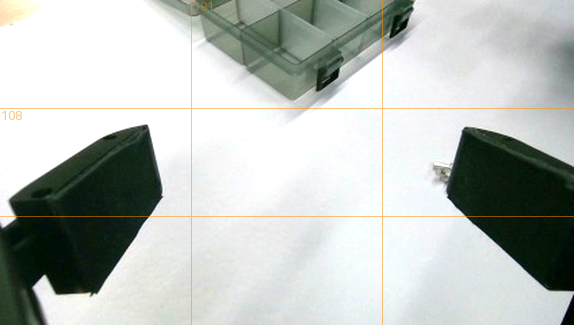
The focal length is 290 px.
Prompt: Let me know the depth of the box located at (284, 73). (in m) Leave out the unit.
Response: 0.236

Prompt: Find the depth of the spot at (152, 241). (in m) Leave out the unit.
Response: 0.183

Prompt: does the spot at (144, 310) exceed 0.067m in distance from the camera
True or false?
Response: true

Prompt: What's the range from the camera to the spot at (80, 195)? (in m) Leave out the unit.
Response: 0.060

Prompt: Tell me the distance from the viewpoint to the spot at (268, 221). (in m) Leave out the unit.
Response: 0.193

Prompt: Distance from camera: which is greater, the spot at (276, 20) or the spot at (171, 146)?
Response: spot at (276, 20)

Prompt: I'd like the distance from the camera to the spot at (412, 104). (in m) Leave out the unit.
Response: 0.260

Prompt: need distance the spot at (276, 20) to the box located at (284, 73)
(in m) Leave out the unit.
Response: 0.066

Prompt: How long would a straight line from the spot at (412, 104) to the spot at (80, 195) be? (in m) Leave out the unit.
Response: 0.260

